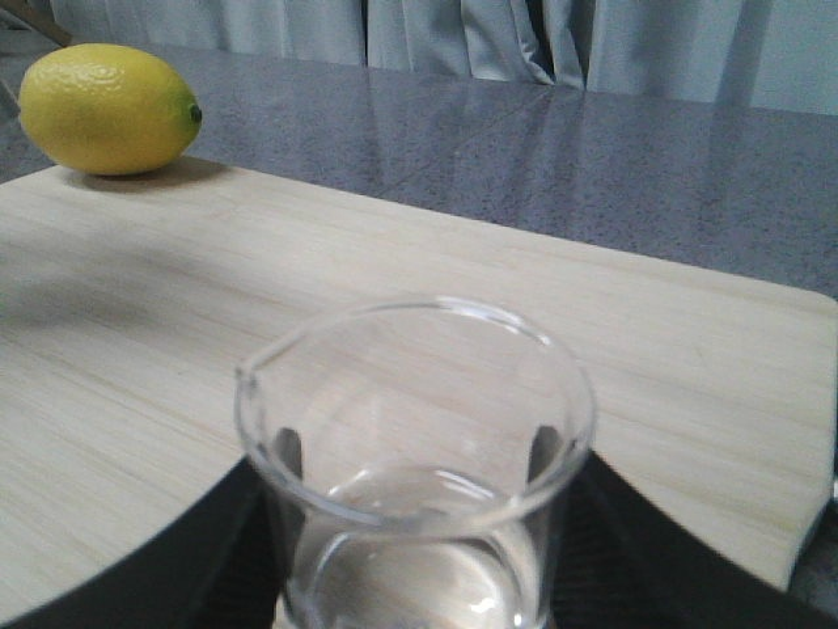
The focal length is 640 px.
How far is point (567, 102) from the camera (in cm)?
53.0
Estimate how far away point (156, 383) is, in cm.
18.8
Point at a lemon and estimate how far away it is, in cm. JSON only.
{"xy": [106, 108], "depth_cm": 29.7}
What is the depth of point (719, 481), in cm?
15.2
